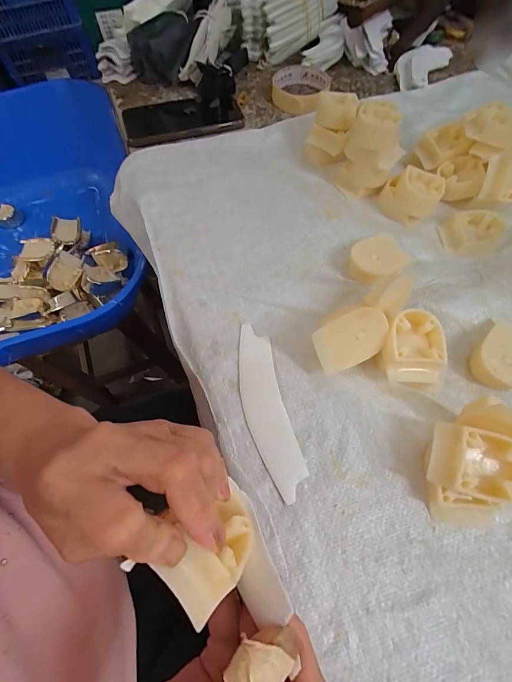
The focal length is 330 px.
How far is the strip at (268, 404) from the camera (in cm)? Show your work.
Edges: (241, 325), (293, 503)
Physical span ≈ 16.4 cm
Span in pixels = √((293 - 241)² + (503 - 325)²) = 185 px
Distance = focal length × physical span / span in pixels = 330 × 16.4 / 185 = 29.3 cm
